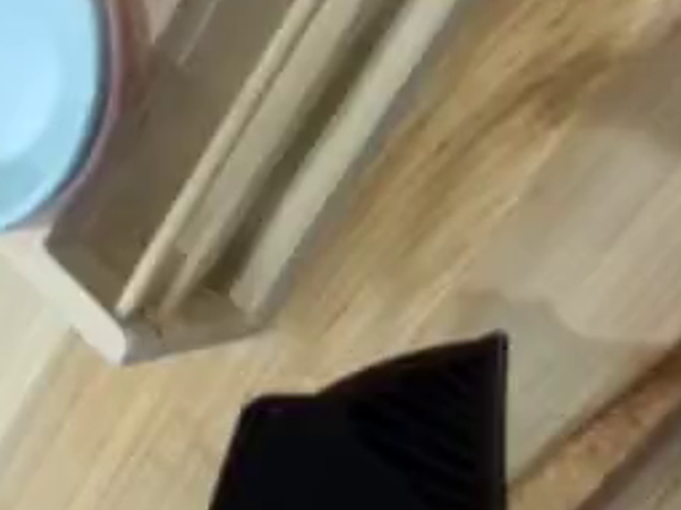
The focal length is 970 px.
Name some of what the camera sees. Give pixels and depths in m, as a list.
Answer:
- white stacked tray (319, 49): 0.232 m

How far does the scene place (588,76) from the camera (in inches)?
8.98

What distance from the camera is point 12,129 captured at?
235mm

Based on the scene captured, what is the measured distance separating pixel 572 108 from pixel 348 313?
0.08 metres

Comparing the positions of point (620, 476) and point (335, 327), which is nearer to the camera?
point (620, 476)

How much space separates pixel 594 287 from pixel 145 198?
111mm

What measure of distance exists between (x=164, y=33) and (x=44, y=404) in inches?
5.80

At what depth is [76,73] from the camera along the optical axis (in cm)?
22.1

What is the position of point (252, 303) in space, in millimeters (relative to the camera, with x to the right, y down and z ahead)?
(-23, 13, 272)

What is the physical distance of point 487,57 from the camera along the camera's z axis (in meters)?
0.24

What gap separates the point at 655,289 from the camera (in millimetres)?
221

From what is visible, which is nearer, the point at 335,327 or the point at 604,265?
the point at 604,265

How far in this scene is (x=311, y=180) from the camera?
0.852ft

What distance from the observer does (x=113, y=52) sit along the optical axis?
0.721ft

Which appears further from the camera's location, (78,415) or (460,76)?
(78,415)

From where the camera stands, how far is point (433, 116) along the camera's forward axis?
0.25 metres

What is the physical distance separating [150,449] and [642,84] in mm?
180

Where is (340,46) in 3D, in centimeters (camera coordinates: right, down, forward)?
(0.1, -4.9, 23.7)
